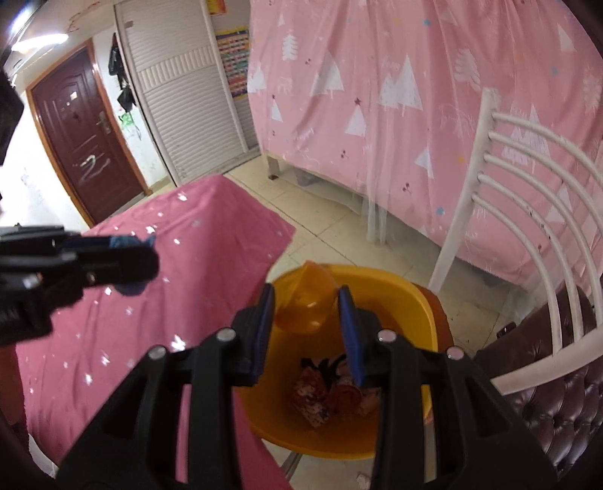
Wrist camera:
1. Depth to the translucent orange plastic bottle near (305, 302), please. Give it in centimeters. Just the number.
10.8
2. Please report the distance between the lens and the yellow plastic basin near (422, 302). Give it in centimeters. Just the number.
23.3
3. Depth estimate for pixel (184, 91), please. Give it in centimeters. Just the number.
142.4
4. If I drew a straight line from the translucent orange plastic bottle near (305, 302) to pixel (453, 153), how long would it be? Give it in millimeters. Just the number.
800
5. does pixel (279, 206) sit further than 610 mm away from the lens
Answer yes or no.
Yes
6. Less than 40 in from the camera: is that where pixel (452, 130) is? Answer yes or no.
Yes
